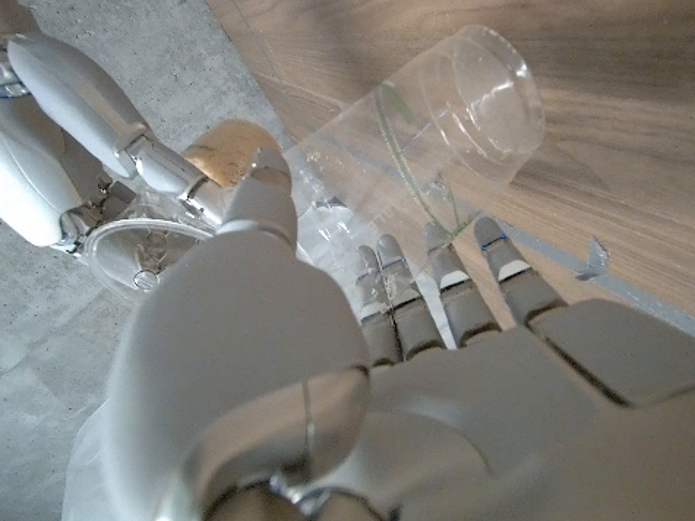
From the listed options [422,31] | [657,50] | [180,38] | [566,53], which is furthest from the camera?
[180,38]

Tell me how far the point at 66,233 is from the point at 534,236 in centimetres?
32.5

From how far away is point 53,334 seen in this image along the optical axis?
0.855m

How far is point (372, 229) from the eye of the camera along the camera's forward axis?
13.0 cm

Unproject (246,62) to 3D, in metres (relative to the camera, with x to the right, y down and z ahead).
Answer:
(-0.223, -0.408, 0.758)

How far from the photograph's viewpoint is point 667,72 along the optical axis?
0.123 meters

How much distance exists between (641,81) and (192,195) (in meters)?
0.216

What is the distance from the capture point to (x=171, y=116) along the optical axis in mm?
771

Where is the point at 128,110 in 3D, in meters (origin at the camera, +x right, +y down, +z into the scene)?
(-0.110, -0.069, 0.174)

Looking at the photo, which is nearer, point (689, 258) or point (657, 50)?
point (657, 50)

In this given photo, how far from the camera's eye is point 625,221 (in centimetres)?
18.1

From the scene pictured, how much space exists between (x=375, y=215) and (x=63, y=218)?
0.181m

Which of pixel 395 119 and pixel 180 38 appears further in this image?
pixel 180 38

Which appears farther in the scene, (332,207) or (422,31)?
(422,31)

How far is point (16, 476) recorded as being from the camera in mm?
971

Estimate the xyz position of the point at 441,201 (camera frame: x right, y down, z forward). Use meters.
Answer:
(0.041, -0.023, 0.138)

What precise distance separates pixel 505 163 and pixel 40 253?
3.194 ft

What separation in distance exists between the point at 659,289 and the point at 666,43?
13.9cm

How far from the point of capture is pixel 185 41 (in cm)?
72.8

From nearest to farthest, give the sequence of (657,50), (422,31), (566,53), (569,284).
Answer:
(657,50) → (566,53) → (422,31) → (569,284)

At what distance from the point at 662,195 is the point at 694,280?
0.177ft

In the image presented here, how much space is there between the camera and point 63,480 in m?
1.042

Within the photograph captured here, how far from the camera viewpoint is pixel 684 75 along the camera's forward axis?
0.119 m
